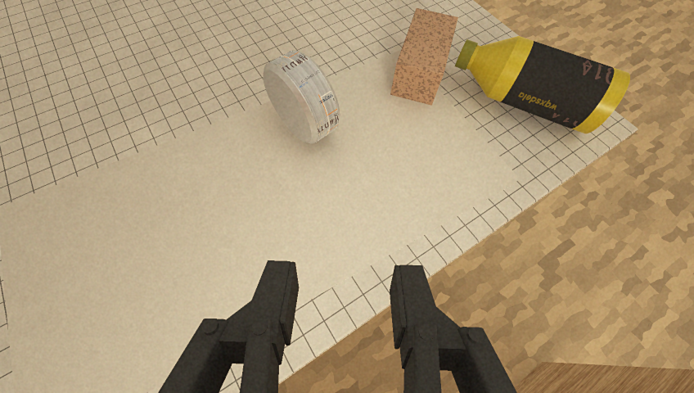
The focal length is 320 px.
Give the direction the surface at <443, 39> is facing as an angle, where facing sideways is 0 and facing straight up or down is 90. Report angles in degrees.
90 deg
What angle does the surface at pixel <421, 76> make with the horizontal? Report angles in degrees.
90 deg
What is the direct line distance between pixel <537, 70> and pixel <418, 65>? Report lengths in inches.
4.6 inches
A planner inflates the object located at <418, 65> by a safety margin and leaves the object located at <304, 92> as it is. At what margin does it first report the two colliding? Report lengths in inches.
3.5 inches
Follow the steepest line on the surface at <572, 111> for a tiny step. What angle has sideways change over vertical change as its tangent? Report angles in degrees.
8 deg
